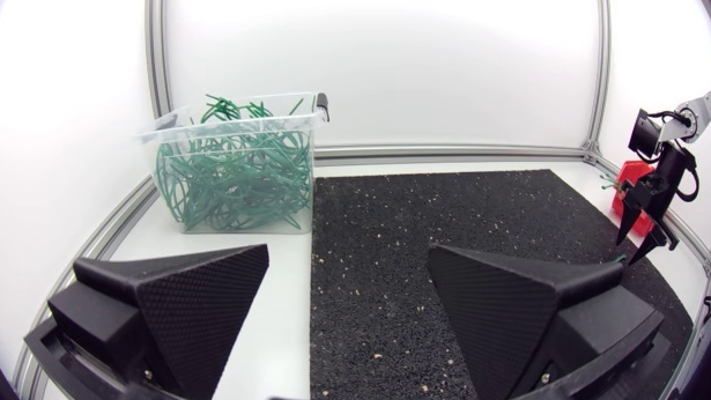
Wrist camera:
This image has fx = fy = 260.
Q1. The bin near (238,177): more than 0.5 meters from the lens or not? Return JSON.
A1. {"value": false}

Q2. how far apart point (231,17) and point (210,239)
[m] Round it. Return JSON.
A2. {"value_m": 0.46}

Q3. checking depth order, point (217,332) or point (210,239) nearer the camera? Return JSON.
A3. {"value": "point (217,332)"}

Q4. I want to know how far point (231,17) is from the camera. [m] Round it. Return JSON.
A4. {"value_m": 0.42}

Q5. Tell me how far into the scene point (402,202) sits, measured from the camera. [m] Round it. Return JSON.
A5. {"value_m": 0.43}

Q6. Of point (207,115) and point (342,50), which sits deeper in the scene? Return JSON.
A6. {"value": "point (342,50)"}

